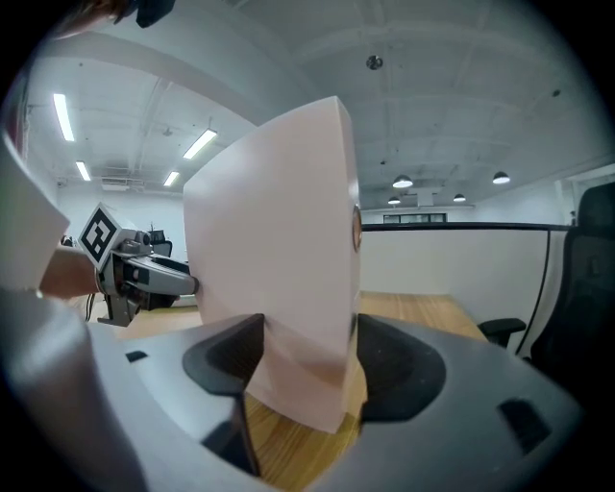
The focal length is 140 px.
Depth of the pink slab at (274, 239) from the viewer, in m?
0.088

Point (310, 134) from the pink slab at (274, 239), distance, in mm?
66

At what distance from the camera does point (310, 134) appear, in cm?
7.1

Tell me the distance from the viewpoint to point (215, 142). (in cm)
266.9

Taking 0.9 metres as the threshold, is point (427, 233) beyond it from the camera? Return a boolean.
False

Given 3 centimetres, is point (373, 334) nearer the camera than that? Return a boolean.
False

